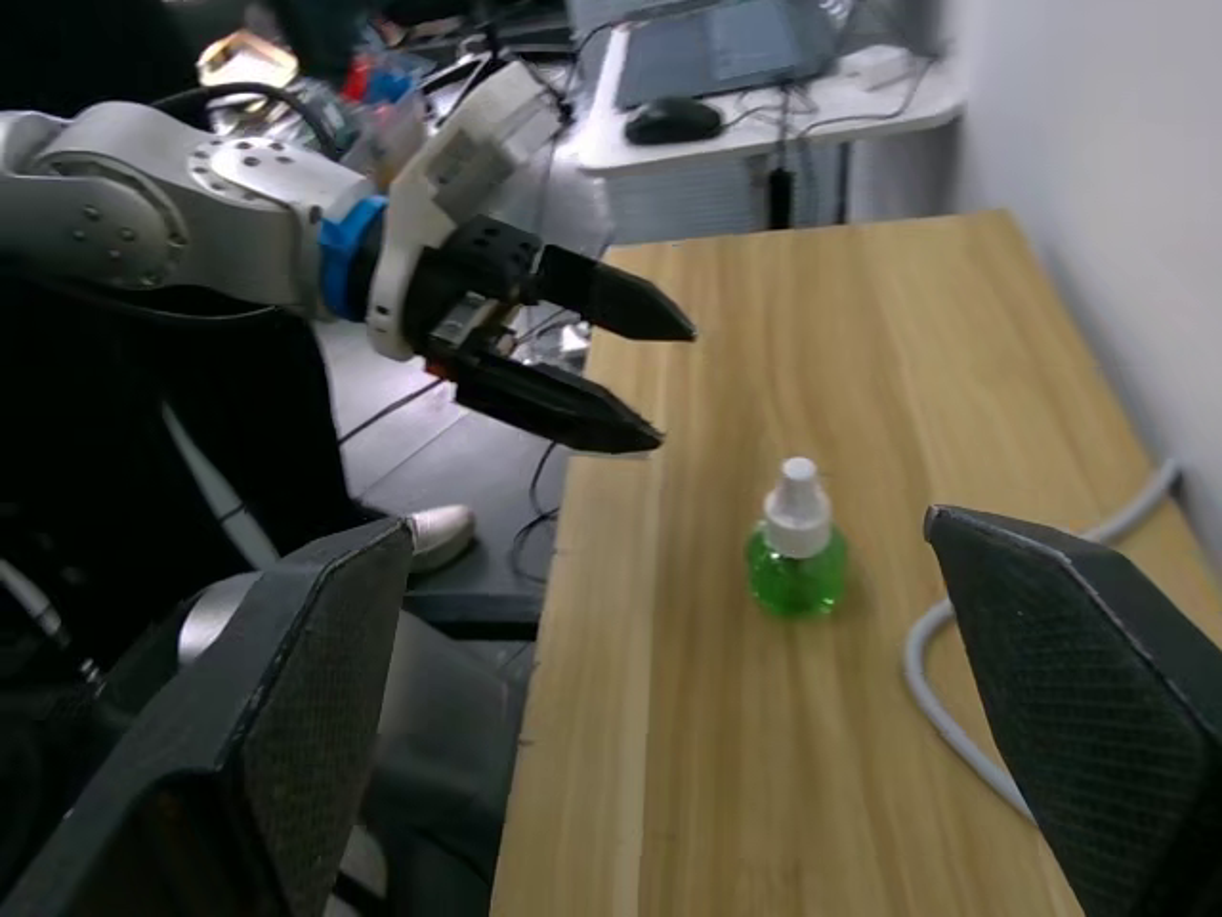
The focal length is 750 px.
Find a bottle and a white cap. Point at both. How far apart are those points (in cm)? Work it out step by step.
Bottle: pixel (795, 549), depth ~ 31.0 cm
White cap: pixel (795, 507), depth ~ 30.1 cm
Offset in the image plane ~ 1.8 cm
Depth offset = 31.0 - 30.1 = 0.9 cm
Total distance = sqrt(offset in the image plane**2 + depth offset**2) = sqrt(1.8**2 + 0.9**2) = 2.0 cm
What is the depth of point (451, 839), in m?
0.416
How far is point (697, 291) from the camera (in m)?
0.532
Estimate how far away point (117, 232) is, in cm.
27.1
